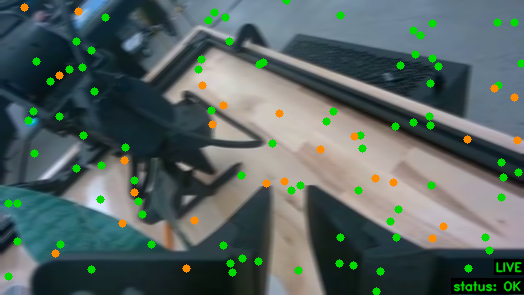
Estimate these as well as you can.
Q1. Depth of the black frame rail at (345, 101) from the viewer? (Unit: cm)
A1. That's 36.5 cm.

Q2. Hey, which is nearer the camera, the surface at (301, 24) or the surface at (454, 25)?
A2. The surface at (454, 25) is nearer.

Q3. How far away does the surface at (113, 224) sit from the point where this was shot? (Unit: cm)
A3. 19.4 cm from the camera.

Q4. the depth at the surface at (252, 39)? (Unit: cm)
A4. Its depth is about 58.2 cm.

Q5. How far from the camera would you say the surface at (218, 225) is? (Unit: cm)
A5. 36.7 cm.

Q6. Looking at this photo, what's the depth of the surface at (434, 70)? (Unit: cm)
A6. Roughly 64.8 cm.

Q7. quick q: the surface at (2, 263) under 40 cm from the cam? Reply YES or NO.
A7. NO

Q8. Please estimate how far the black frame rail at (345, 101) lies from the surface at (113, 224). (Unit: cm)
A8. approx 30.6 cm

